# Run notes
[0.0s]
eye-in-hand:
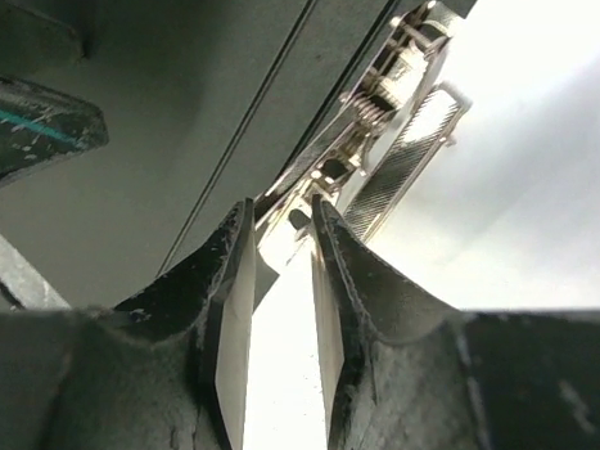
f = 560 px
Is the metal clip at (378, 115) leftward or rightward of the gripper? Right
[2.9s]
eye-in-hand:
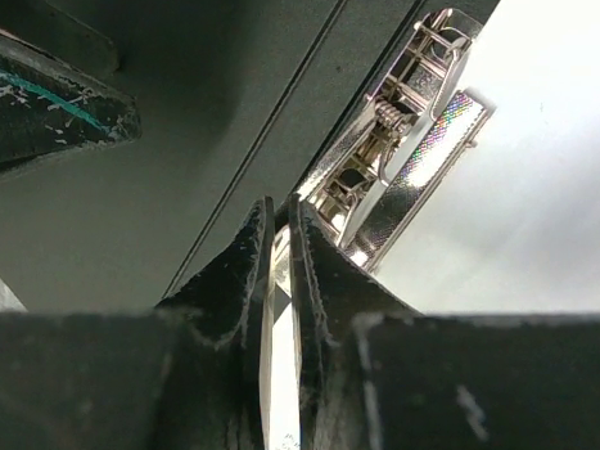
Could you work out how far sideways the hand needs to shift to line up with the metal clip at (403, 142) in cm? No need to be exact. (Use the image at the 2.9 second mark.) 3 cm to the right
